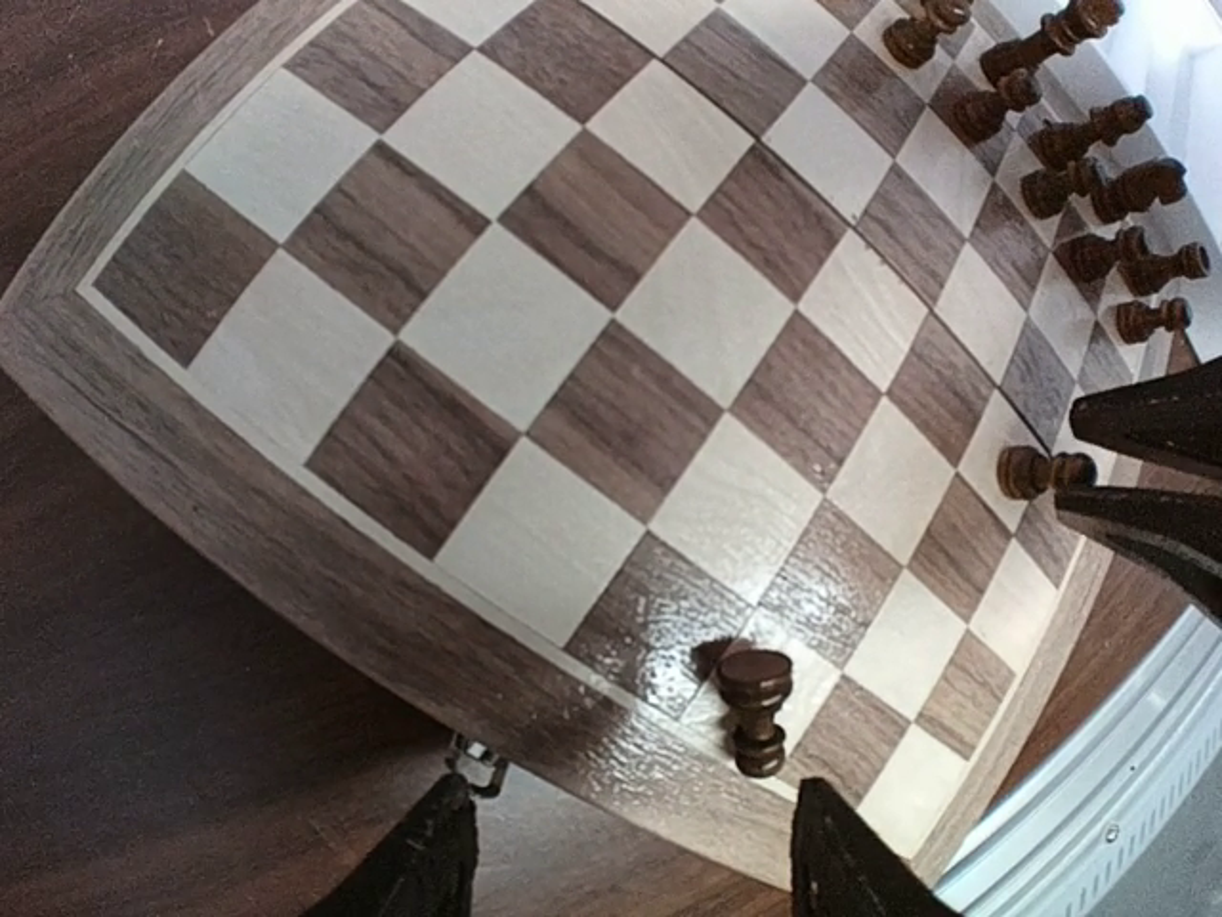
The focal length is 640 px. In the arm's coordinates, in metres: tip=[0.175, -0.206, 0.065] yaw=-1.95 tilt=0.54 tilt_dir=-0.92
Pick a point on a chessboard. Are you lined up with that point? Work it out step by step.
Chessboard: pixel (646, 316)
Spot straight below the gripper: (587, 741)
Gap right in the image ≈ 0.011 m
Gap up in the image ≈ 0.087 m
Image right, in the arm's axes = (cos(yaw), sin(yaw)) = (cos(-1.95), sin(-1.95)) = (-0.370, -0.929)
Image up, in the arm's axes = (-sin(yaw), cos(yaw)) = (0.929, -0.370)
Move = gap right * image right + gap up * image up = 0.011 * (-0.370, -0.929) + 0.087 * (0.929, -0.370) = (0.077, -0.042) m
Goal = tip + move = (0.175, -0.206) + (0.077, -0.042) = (0.252, -0.248) m
Distance to move = sqrt(0.077^2 + (-0.042)^2) = 0.088 m
Lined up (within 0.02 m)? 0.088 >= 0.02, so no
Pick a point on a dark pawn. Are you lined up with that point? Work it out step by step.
Dark pawn: pixel (982, 113)
Spot straight below the gripper: (587, 741)
Gap right in the image ≈ 0.112 m
Gap up in the image ≈ 0.162 m
Image right, in the arm's axes = (cos(yaw), sin(yaw)) = (cos(-1.95), sin(-1.95)) = (-0.370, -0.929)
Image up, in the arm's axes = (-sin(yaw), cos(yaw)) = (0.929, -0.370)
Move = gap right * image right + gap up * image up = 0.112 * (-0.370, -0.929) + 0.162 * (0.929, -0.370) = (0.109, -0.164) m
Goal = tip + move = (0.175, -0.206) + (0.109, -0.164) = (0.284, -0.370) m
Distance to move = sqrt(0.109^2 + (-0.164)^2) = 0.197 m
Lined up (within 0.02 m)? 0.197 >= 0.02, so no
